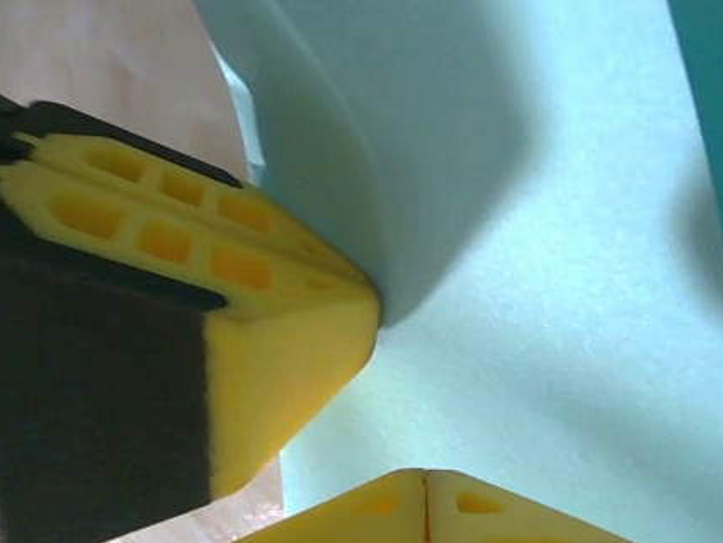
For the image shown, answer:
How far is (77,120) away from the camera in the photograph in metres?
0.126

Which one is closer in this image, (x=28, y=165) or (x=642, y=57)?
(x=642, y=57)

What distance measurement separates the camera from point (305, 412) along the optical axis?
0.115 m

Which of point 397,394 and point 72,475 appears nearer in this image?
point 72,475

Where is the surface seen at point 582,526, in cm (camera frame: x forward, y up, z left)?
(7.3, -2.8, -2.4)

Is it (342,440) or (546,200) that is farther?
(342,440)

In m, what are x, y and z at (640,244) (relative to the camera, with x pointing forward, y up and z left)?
(0.088, 0.004, -0.038)

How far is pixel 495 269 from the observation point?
0.106 metres

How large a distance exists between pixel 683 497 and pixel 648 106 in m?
0.056

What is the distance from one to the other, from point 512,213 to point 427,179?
0.017m

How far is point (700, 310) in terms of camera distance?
85mm

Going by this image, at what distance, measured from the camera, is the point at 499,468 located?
11.6cm

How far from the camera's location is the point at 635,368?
0.306 ft

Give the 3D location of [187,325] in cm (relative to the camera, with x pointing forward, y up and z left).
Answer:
(9.2, -0.7, 2.3)

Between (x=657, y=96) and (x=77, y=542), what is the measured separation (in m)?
0.105

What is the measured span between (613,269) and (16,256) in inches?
3.06

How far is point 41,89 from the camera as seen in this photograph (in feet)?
0.662

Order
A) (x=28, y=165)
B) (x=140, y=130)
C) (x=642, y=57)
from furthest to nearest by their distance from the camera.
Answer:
1. (x=140, y=130)
2. (x=28, y=165)
3. (x=642, y=57)

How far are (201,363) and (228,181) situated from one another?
0.048 m

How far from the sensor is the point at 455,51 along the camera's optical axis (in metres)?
0.101

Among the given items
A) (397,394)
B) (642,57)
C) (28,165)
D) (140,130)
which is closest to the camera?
(642,57)

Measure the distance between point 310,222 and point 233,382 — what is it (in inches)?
1.75

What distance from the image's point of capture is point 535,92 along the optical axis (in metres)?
0.093
